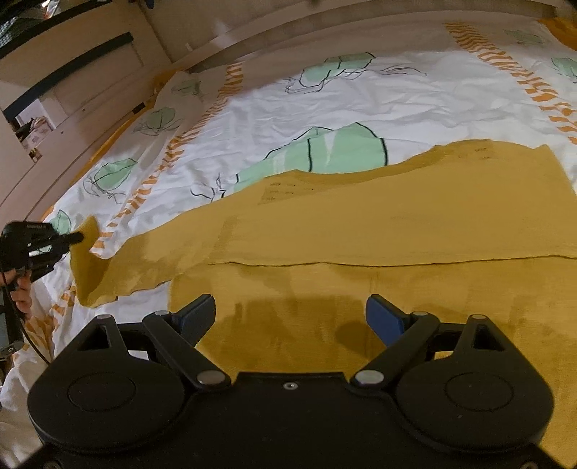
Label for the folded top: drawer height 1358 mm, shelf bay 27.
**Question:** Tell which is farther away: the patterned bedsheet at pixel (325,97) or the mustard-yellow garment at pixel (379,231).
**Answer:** The patterned bedsheet.

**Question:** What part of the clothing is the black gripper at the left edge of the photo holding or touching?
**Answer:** the end of a sleeve

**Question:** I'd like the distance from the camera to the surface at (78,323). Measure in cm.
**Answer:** 32.0 cm.

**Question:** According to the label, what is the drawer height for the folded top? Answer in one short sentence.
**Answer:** The drawer height is 1358 mm.

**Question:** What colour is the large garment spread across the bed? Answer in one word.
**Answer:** yellow

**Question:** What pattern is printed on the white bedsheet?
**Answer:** green leaves and orange stripes

